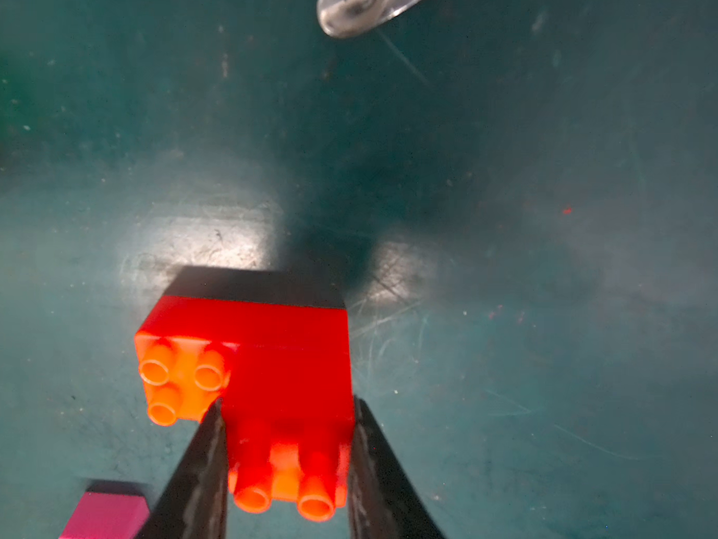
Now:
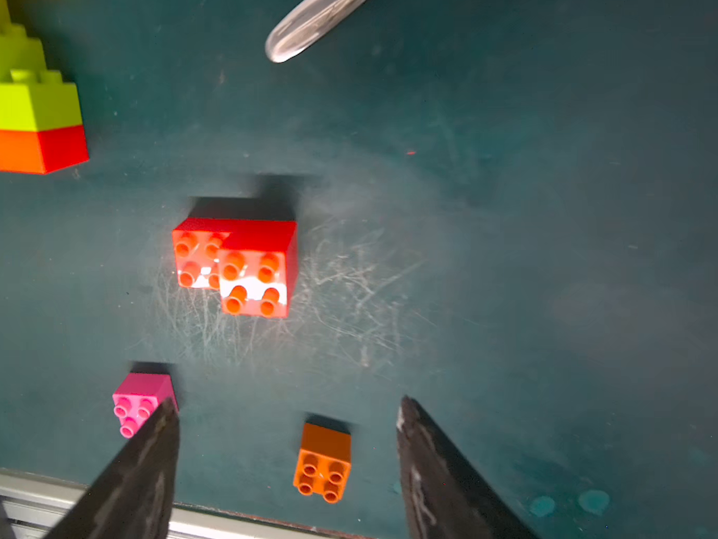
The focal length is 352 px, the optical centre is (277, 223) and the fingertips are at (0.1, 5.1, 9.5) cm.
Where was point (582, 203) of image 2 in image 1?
out of view
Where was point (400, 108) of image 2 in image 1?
[557, 135]
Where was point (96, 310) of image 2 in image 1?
[26, 416]
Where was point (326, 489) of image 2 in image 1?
out of view
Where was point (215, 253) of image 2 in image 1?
[211, 378]
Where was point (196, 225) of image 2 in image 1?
[178, 322]
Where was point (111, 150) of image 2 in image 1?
[24, 190]
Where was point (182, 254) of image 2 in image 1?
[153, 378]
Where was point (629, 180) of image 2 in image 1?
out of view
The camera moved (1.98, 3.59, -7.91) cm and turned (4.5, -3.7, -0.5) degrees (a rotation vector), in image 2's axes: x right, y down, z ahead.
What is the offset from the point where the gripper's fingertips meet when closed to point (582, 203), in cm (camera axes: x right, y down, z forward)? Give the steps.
Match in image 1: out of view, so can't triangulate
Depth by eye ≈ 16.1 cm
Right of the camera = (x − centre x) × depth / focal length = (582 − 277) × 16.1 / 352 = 14.0 cm
Down from the camera = (y − centre y) × depth / focal length = (203 − 223) × 16.1 / 352 = -0.9 cm
From the fingertips = (right, down, depth) − fingertips = (14.0, -0.9, 16.1) − (0.1, 5.1, 9.5) = (13.9, -6.0, 6.6) cm
Between the fingers? no
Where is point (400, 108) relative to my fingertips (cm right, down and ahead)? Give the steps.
Match in image 1: (557, 135)
Lens distortion: small
With the camera's turn undone = (557, 135) rotated by (-4.5, 3.7, 0.5) degrees = (592, 162)
Parallax in x = 592 − 400 = 192 px
Pixels from centre = 592 − 277 = 315 px
Depth = (focal length × move right − pixels from centre × move ahead) / parallax = (352 × 1.98 − 315 × (-7.91)) / 192 = (696.96 − (-2491.65)) / 192 = 3188.61 / 192 = 16.6 cm
Right of the camera ≈ 5.8 cm
Down from the camera ≈ -5.0 cm
From the fingertips = (right, down, depth) − fingertips = (5.8, -5.0, 16.6) − (0.1, 5.1, 9.5) = (5.7, -10.1, 7.1) cm
Between the fingers? no
